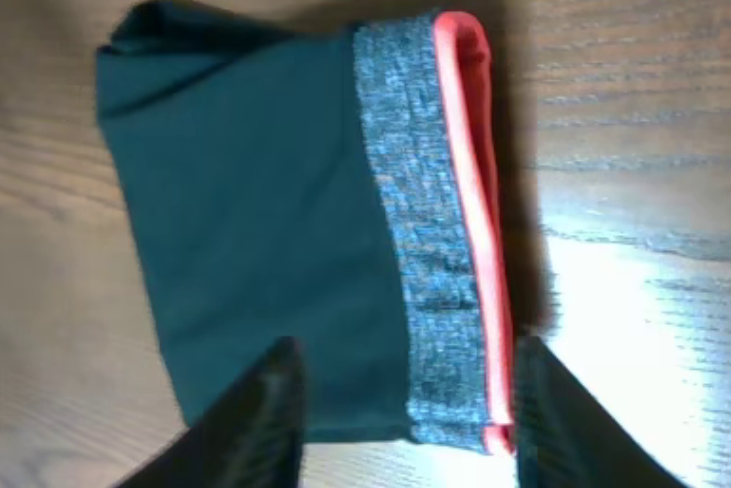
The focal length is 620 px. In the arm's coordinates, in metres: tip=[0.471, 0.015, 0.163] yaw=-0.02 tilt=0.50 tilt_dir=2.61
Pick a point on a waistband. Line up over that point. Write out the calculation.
Waistband: at (445, 314)
Spot straight below the gripper: (599, 172)
Error right in the image ≈ -0.053 m
Error up in the image ≈ -0.058 m
Image right, in the arm's axes = (cos(yaw), sin(yaw)) = (cos(-0.02), sin(-0.02)) = (1.000, -0.020)
Image up, in the arm's axes = (-sin(yaw), cos(yaw)) = (0.020, 1.000)
Move = error right * image right + error up * image up = -0.053 * (1.000, -0.020) + (-0.058) * (0.020, 1.000) = (-0.054, -0.057) m
Goal = tip + move = (0.471, 0.015) + (-0.054, -0.057) = (0.417, -0.042) m
Distance to move = sqrt((-0.054)^2 + (-0.057)^2) = 0.079 m
Already lined up (within 0.02 m)? 0.079 >= 0.02, so no
